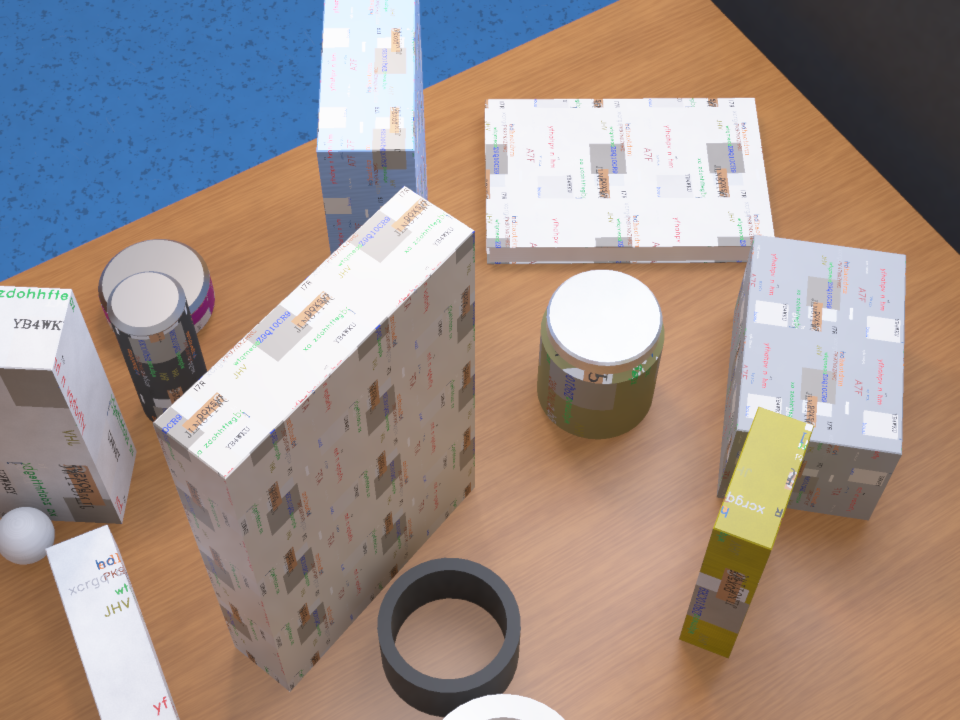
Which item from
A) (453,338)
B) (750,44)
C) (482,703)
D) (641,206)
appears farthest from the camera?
(750,44)

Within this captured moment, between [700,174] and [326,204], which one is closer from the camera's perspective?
[326,204]

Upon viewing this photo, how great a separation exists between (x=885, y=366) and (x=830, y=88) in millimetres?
400

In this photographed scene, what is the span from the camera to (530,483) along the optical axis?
107.9cm

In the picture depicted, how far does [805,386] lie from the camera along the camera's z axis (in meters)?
1.007

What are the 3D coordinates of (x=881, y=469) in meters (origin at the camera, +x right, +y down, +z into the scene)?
(0.271, 0.074, 1.001)

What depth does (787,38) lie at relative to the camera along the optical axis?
1351 mm

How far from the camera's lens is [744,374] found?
1012 millimetres

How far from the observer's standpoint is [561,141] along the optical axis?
122.3 centimetres

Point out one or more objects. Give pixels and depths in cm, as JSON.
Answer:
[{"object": "can", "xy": [156, 338], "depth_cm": 99.7}]

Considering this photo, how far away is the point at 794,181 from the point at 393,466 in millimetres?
492

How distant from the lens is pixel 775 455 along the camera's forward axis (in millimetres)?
894

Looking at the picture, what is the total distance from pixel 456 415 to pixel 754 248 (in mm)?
266

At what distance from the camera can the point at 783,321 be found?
1.036m

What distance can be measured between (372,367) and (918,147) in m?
0.647

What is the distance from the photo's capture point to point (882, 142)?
1297 millimetres

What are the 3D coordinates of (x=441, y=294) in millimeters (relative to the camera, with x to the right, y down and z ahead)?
(-22, -37, 829)

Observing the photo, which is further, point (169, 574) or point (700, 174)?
point (700, 174)
